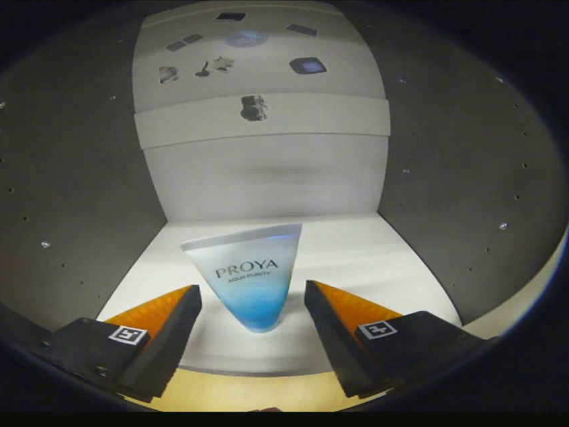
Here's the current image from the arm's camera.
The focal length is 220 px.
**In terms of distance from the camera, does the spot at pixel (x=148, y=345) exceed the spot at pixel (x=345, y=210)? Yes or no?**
No.

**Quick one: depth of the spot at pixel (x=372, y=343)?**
Close to 68 millimetres.

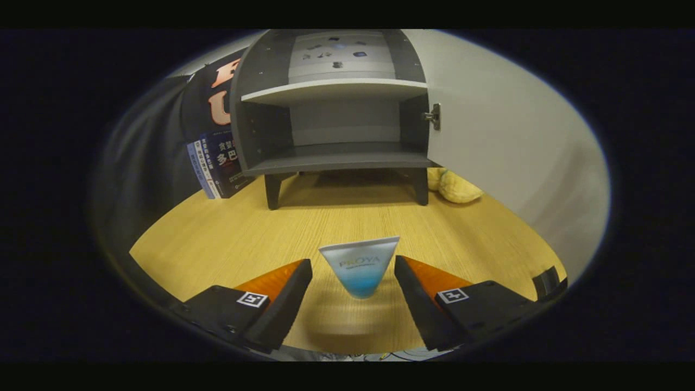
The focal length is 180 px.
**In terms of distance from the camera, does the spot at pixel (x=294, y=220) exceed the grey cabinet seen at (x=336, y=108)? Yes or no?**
No.

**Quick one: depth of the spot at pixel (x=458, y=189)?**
Close to 312 millimetres.

